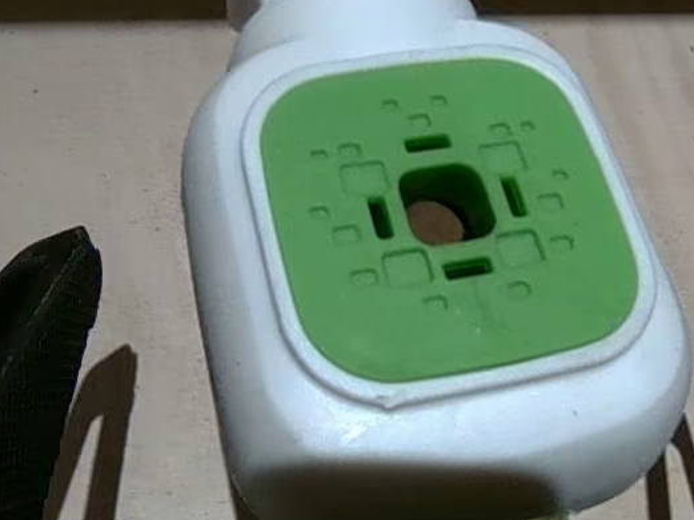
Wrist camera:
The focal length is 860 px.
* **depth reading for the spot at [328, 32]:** 10 cm
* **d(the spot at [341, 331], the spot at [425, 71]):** 3 cm
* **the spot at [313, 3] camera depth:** 10 cm
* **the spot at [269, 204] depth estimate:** 9 cm
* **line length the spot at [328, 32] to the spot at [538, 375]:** 5 cm
